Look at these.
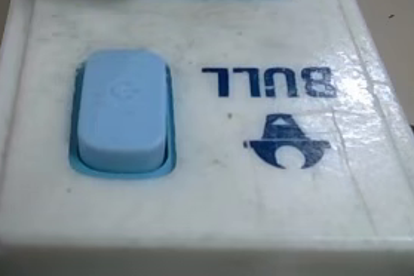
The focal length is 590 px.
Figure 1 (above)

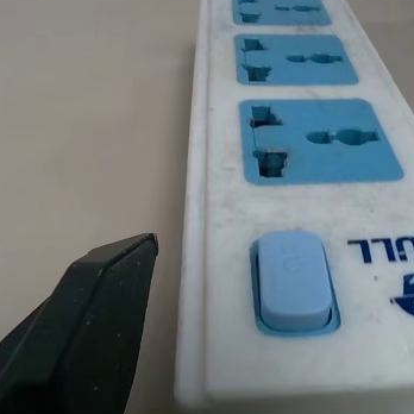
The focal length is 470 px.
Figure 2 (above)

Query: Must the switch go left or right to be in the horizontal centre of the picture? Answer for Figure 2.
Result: Left.
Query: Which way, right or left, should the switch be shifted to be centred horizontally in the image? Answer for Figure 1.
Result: Right.
